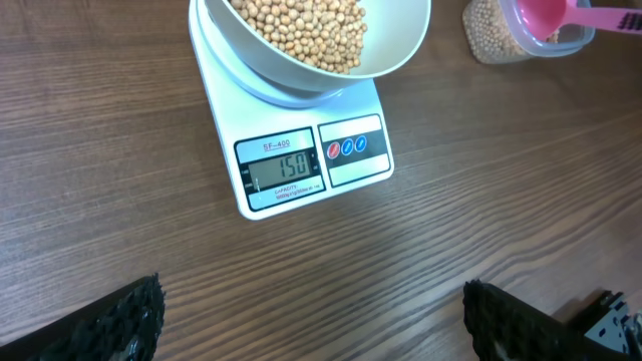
**Question:** How much is the width of the grey display seen at (286, 168)?
**Answer:** 0.8 inches.

**Question:** Roughly how long would you say the grey display seen at (286, 168) is?
**Answer:** 1.9 inches.

**Question:** At what distance from the camera does the white bowl seen at (397, 18) appear?
**Answer:** 10.2 inches.

